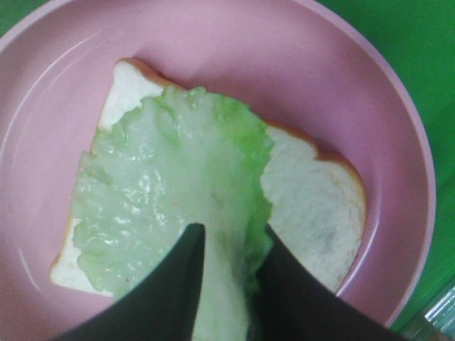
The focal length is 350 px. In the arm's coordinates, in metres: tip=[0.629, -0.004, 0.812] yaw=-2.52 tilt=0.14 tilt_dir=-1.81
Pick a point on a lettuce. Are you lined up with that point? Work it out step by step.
Lettuce: at (171, 178)
Where the gripper would land: (213, 190)
Offset right in the picture ≈ -0.018 m
Offset up in the picture ≈ 0.023 m
Picture right, in the arm's axes = (cos(yaw), sin(yaw)) = (cos(-2.52), sin(-2.52)) = (-0.813, -0.582)
Picture up, in the arm's axes = (-sin(yaw), cos(yaw)) = (0.582, -0.813)
Move = offset right × picture right + offset up × picture up = -0.018 × (-0.813, -0.582) + 0.023 × (0.582, -0.813) = (0.028, -0.008) m
Goal = tip + move = (0.629, -0.004) + (0.028, -0.008) = (0.657, -0.012) m
Length of the move = √(0.028² + (-0.008)²) = 0.029 m
Lined up (within 0.02 m)? 0.029 ≥ 0.02, so no
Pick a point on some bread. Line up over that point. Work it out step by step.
Bread: at (313, 206)
Where the gripper would land: (213, 190)
Offset right in the picture ≈ 0.041 m
Offset up in the picture ≈ 0.001 m
Picture right, in the arm's axes = (cos(yaw), sin(yaw)) = (cos(-2.52), sin(-2.52)) = (-0.813, -0.582)
Picture up, in the arm's axes = (-sin(yaw), cos(yaw)) = (0.582, -0.813)
Move = offset right × picture right + offset up × picture up = 0.041 × (-0.813, -0.582) + 0.001 × (0.582, -0.813) = (-0.033, -0.025) m
Goal = tip + move = (0.629, -0.004) + (-0.033, -0.025) = (0.596, -0.029) m
Length of the move = √((-0.033)² + (-0.025)²) = 0.041 m
Lined up to begin with (within 0.02 m)? 0.041 ≥ 0.02, so no
